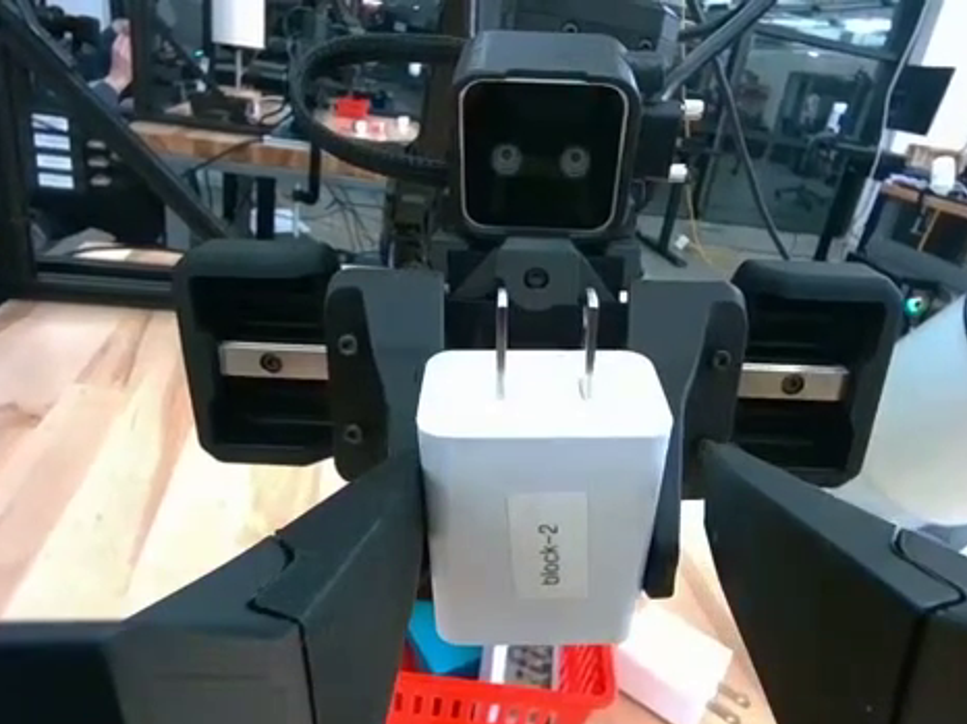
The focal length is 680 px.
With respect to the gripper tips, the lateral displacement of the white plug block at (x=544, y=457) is six millimetres left.
